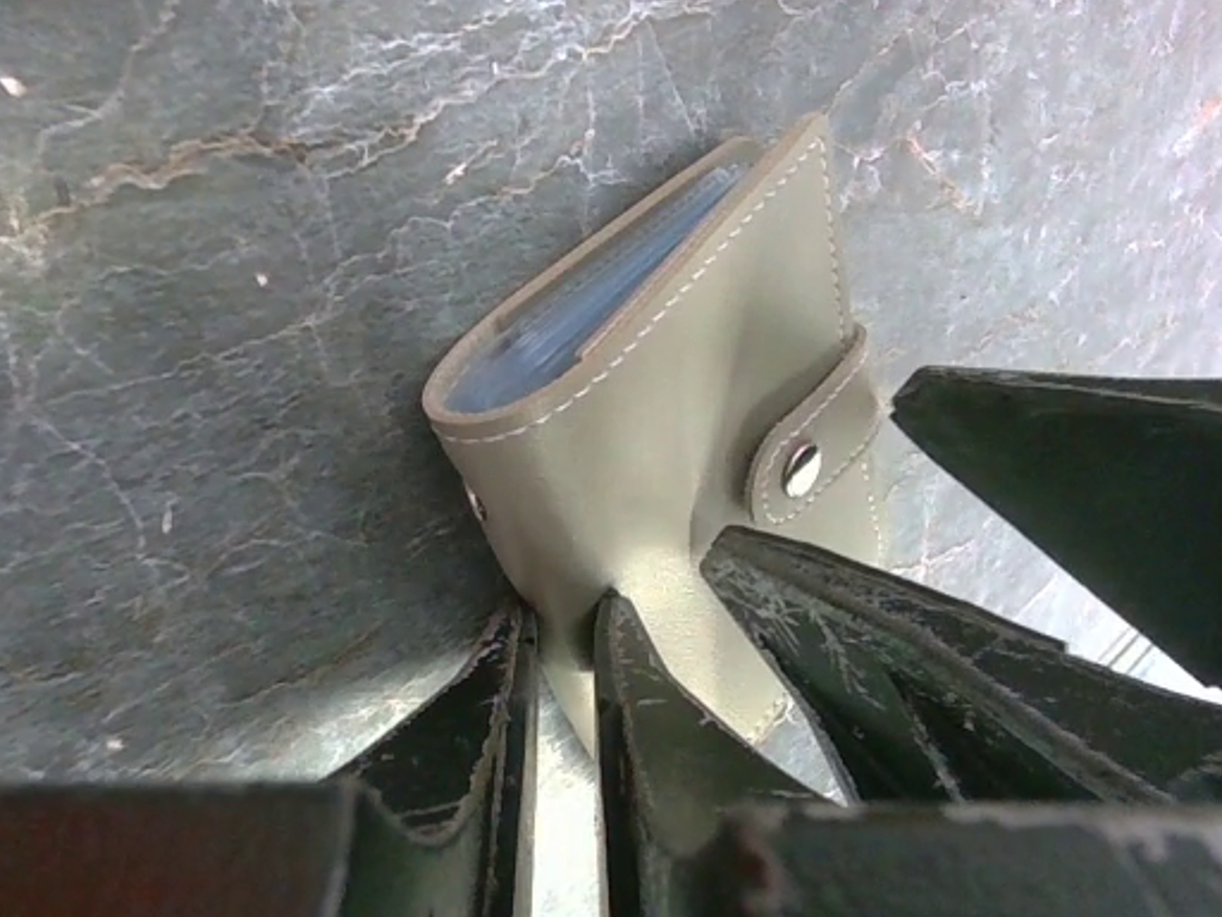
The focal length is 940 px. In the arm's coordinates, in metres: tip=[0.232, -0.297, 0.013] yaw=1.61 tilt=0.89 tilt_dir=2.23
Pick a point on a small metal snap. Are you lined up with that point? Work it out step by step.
Small metal snap: pixel (805, 464)
Going straight down, the gripper lands at: (564, 627)
Offset right in the image ≈ 0.044 m
Offset up in the image ≈ 0.020 m
Image right, in the arm's axes = (cos(yaw), sin(yaw)) = (cos(1.61), sin(1.61)) = (-0.039, 0.999)
Image up, in the arm's axes = (-sin(yaw), cos(yaw)) = (-0.999, -0.039)
Move = offset right · image right + offset up · image up = 0.044 · (-0.039, 0.999) + 0.020 · (-0.999, -0.039) = (-0.022, 0.043) m
Target = tip + move = (0.232, -0.297) + (-0.022, 0.043) = (0.210, -0.254) m
Distance to move = √((-0.022)² + 0.043²) = 0.048 m
Lined up (within 0.02 m)? 0.048 ≥ 0.02, so no
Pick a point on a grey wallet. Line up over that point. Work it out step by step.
Grey wallet: pixel (671, 392)
Going straight down, the gripper lands at: (564, 627)
Offset right in the image ≈ 0.009 m
Offset up in the image ≈ 0.040 m
Image right, in the arm's axes = (cos(yaw), sin(yaw)) = (cos(1.61), sin(1.61)) = (-0.039, 0.999)
Image up, in the arm's axes = (-sin(yaw), cos(yaw)) = (-0.999, -0.039)
Move = offset right · image right + offset up · image up = 0.009 · (-0.039, 0.999) + 0.040 · (-0.999, -0.039) = (-0.040, 0.007) m
Target = tip + move = (0.232, -0.297) + (-0.040, 0.007) = (0.192, -0.290) m
Distance to move = √((-0.040)² + 0.007²) = 0.041 m
Lined up to begin with (within 0.02 m)? 0.041 ≥ 0.02, so no
